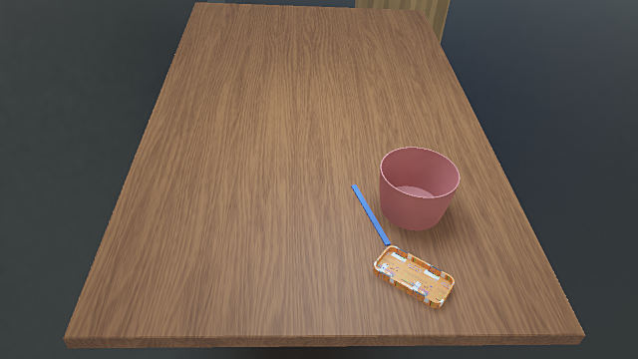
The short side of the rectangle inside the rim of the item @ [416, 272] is 2.4 inches.
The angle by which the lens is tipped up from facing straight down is 49°.
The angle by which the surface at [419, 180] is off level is 79°.
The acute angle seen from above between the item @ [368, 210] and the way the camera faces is 21°.
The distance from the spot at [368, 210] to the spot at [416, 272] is 6.3 inches.
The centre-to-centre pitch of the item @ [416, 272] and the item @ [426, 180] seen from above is 6.7 inches.
